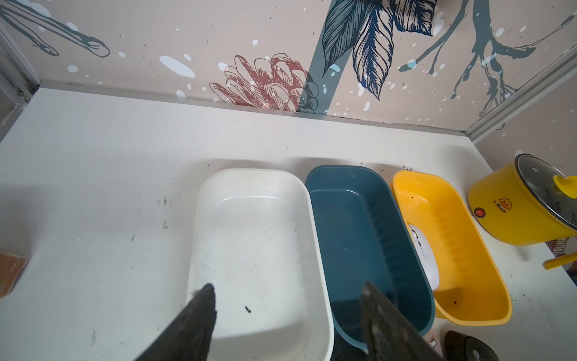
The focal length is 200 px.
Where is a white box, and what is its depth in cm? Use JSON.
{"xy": [249, 224], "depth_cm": 33.5}
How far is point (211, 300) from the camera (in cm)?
8.9
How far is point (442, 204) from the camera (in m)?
0.45
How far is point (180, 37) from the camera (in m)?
0.38
